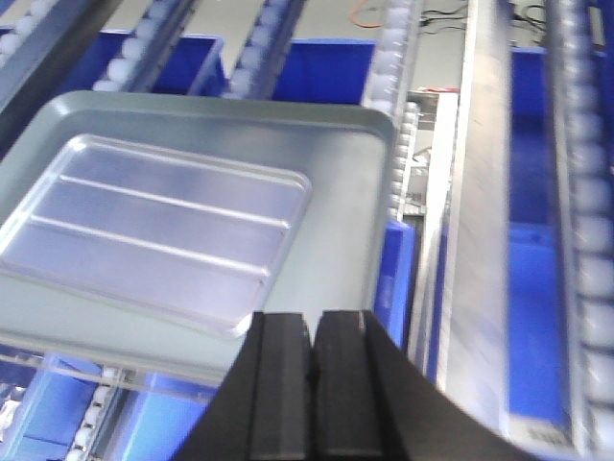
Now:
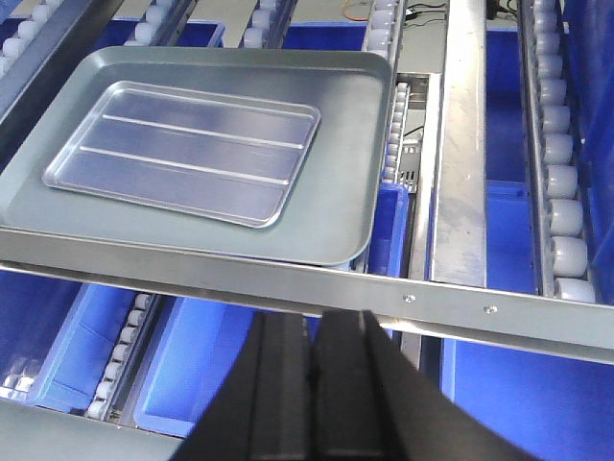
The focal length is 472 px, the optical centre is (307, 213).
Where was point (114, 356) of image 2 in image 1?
[95, 400]
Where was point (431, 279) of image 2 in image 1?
hidden
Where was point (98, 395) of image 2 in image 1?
[76, 442]
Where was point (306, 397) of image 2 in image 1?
on the gripper
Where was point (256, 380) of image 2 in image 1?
on the gripper
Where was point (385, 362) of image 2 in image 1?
on the gripper
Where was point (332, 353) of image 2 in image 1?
on the gripper
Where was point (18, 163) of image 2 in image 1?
out of view
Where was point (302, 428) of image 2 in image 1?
on the gripper
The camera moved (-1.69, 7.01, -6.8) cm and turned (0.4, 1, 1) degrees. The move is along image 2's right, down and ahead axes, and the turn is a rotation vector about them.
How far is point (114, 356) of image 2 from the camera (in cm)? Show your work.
In image 1: (95, 400)
Lens distortion: small
Corrected for the turn = (95, 400) rotated by (-0.4, -1, -1) degrees = (88, 409)
Disparity in y = 409 - 356 = 53 px
Pixels from centre = 409 - 213 = 196 px
Depth = (focal length * move down - pixels from centre * move ahead) / disparity = (472 * 7.01 - 196 * (-6.8)) / 53 = (3308.72 - (-1332.8)) / 53 = 4641.52 / 53 = 87.6 cm
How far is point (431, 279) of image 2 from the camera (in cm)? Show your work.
In image 1: hidden, so can't triangulate
Depth by eye: about 32.1 cm
